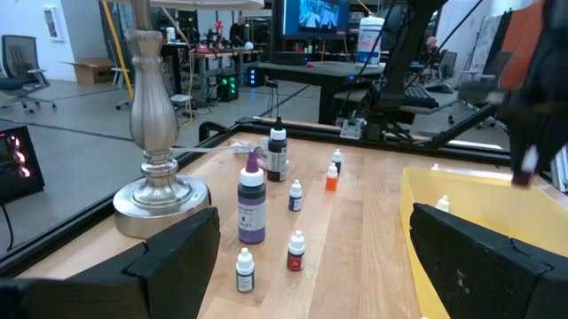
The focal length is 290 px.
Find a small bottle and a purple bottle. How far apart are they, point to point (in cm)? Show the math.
Small bottle: pixel (245, 261), depth: about 28.2 cm
Purple bottle: pixel (251, 186), depth: about 33.1 cm
Gap across the image: about 7.0 cm
Depth gap = 33.1 - 28.2 = 4.9 cm
Distance = sqrt(gap across the image^2 + depth gap^2) = sqrt(7.0^2 + 4.9^2) = 8.5 cm
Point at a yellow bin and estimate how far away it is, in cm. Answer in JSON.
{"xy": [519, 213], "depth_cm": 40.7}
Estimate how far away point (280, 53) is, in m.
1.233
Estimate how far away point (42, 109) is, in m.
3.737
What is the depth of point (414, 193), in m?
0.451
